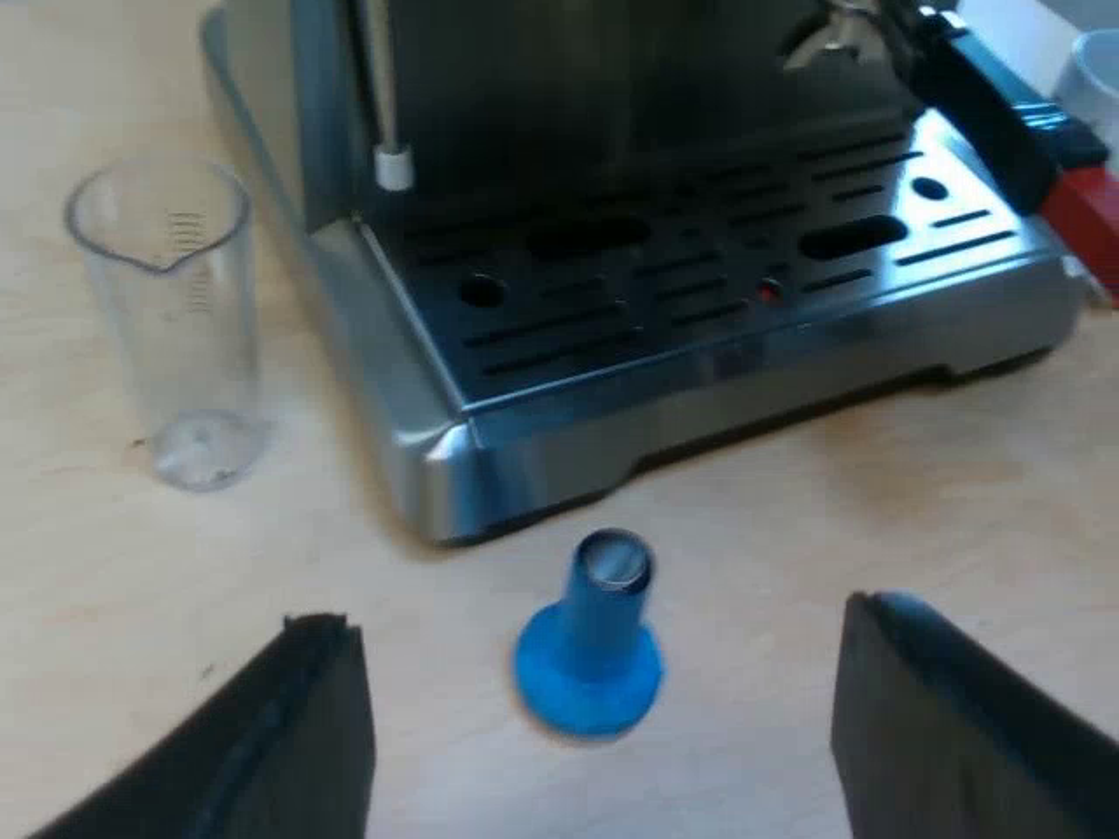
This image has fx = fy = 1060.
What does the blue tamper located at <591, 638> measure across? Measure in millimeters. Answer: I'd estimate 45 mm.
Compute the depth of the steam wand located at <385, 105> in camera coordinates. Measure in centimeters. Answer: I'd estimate 37.9 cm.
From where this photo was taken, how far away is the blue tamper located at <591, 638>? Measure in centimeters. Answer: Looks like 32.3 cm.
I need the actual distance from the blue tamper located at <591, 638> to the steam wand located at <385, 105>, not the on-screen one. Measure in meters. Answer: Best guess: 0.202 m.
